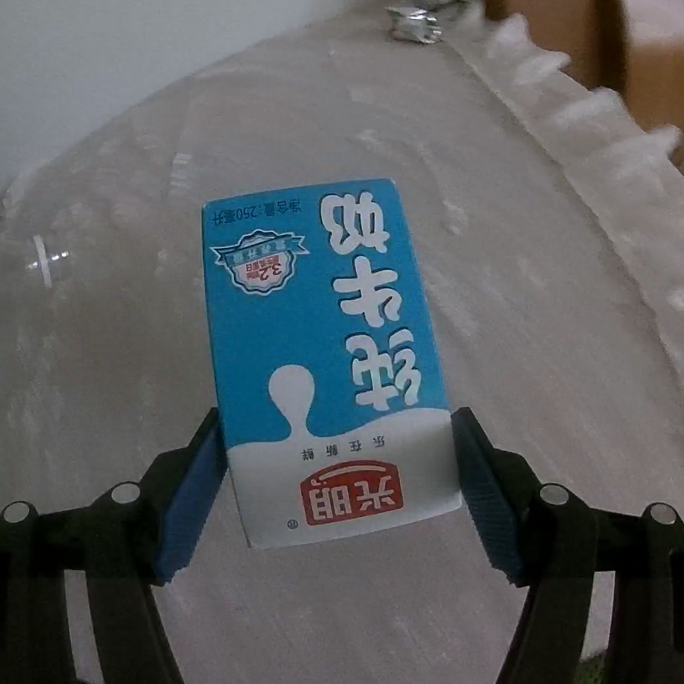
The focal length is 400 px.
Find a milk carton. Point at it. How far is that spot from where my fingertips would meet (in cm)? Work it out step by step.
Where the fingertips would meet: at (341, 424), depth ~ 12.9 cm
Milk carton: at (320, 355), depth ~ 10.8 cm
Forward = object depth - fingertip depth = 10.8 - 12.9 = -2.1 cm
Right of the fingertips ~ -0.6 cm
Down from the fingertips ~ -2.5 cm
Total distance = sqrt(forward**2 + right**2 + down**2) = sqrt((-2.1)**2 + (-0.6)**2 + (-2.5)**2) = 3.3 cm
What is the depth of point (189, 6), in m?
0.317
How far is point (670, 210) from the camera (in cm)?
18.9
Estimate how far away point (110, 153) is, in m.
0.394
